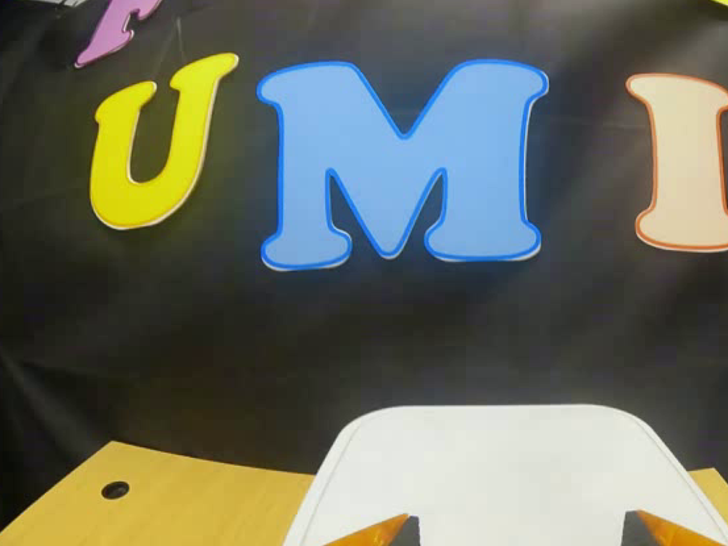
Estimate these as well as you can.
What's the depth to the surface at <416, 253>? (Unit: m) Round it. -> 0.50 m
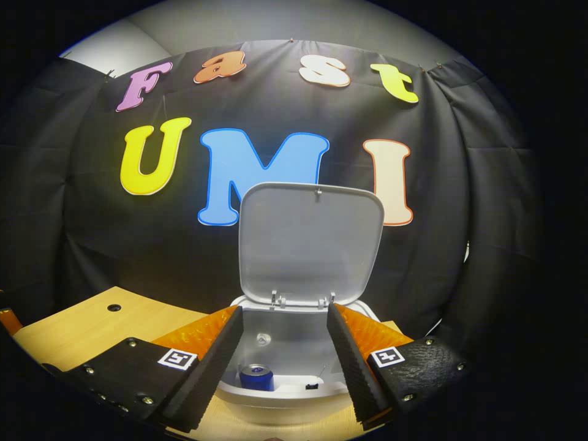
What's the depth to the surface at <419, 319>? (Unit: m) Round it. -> 0.56 m
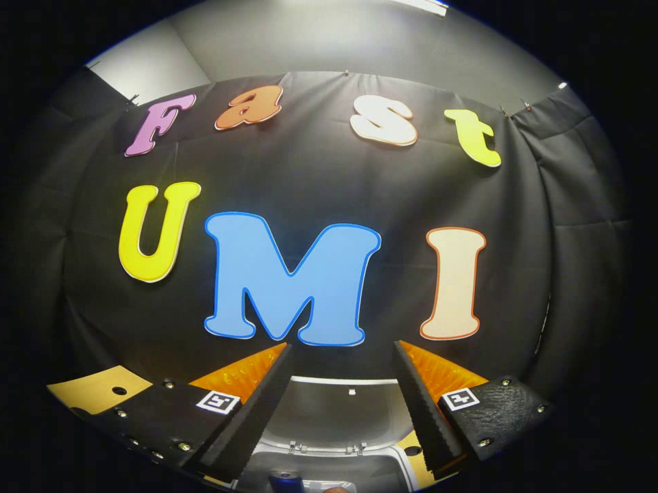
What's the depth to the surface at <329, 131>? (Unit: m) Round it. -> 0.48 m
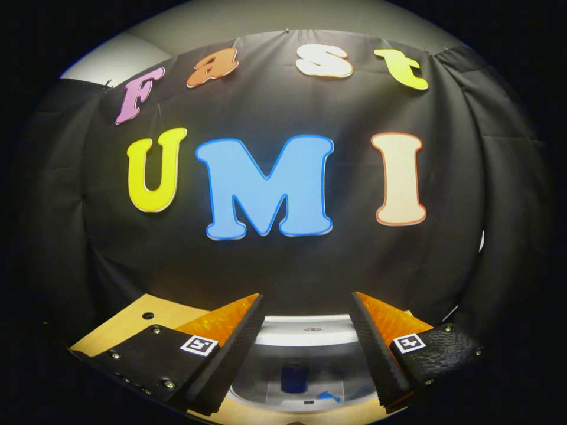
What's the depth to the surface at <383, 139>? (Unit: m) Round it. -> 0.43 m
